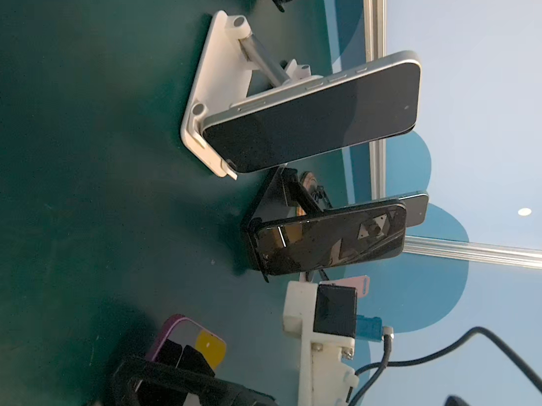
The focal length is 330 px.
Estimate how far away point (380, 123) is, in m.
0.24
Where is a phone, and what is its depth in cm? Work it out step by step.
Pixel: (357, 106)
Opposite edges: (213, 148), (419, 87)
Apparent size = sqrt((419 - 213)^2 + (148 - 87)^2) = 215 px
True size ≈ 14.5 cm
Depth = focal length * true size / apparent size = 330 * 14.5 / 215 = 22.3 cm
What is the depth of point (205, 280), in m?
0.28
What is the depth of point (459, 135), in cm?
68.4
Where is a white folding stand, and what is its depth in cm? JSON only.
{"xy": [232, 55], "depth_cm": 26.6}
